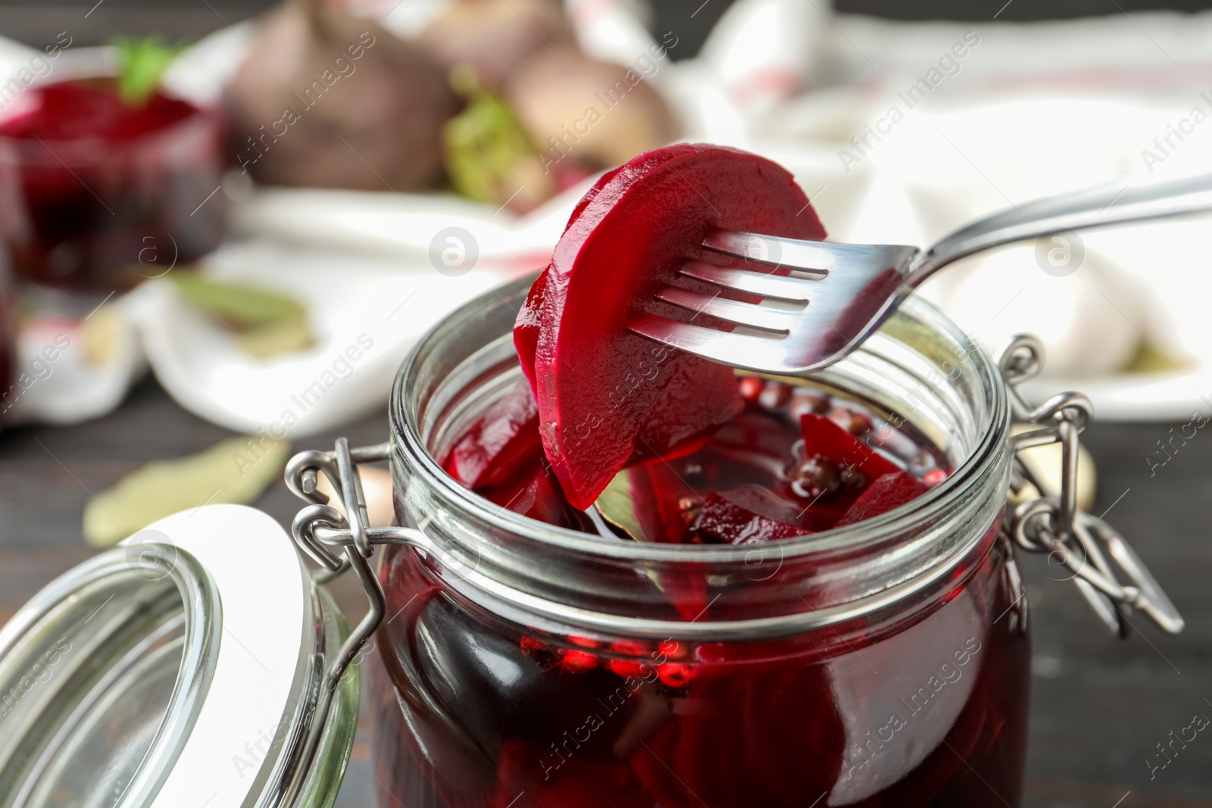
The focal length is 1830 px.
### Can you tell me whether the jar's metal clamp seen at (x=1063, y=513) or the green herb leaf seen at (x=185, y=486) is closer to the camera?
Of the green herb leaf seen at (x=185, y=486) and the jar's metal clamp seen at (x=1063, y=513), the one nearer the lens is the jar's metal clamp.

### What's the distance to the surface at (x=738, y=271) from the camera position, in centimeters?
In this image, the depth of the surface at (x=738, y=271) is roughly 27.3 centimeters.

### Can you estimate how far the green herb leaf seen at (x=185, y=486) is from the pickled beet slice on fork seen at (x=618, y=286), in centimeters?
In the real scene, the pickled beet slice on fork seen at (x=618, y=286) and the green herb leaf seen at (x=185, y=486) are separated by 25.6 centimeters, point to point.

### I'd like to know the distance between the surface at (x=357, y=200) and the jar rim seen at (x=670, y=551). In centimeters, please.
Going straight from the surface at (x=357, y=200) to the jar rim seen at (x=670, y=551) covers 40.4 centimeters.

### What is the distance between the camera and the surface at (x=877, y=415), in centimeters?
Measured from the camera, the surface at (x=877, y=415) is 31.6 centimeters away.

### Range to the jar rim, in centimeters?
The camera sees the jar rim at a depth of 24.4 centimeters.

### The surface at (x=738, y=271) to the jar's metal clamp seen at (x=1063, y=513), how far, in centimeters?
Going straight from the surface at (x=738, y=271) to the jar's metal clamp seen at (x=1063, y=513) covers 6.7 centimeters.

